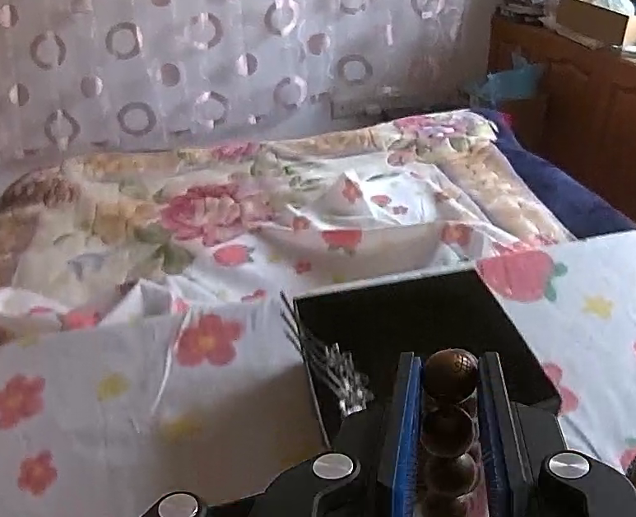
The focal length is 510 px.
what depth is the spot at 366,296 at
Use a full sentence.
The distance from the camera to the spot at 366,296 is 33 centimetres.
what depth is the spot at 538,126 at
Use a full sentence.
The distance from the camera to the spot at 538,126 is 177 centimetres.
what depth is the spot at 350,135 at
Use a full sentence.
The distance from the camera to the spot at 350,135 is 136 centimetres.
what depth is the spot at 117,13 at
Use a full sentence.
The distance from the camera to the spot at 117,13 is 164 centimetres.
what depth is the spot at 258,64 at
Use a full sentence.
The distance from the camera to the spot at 258,64 is 190 centimetres.
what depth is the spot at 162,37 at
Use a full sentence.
The distance from the camera to the spot at 162,37 is 174 centimetres.
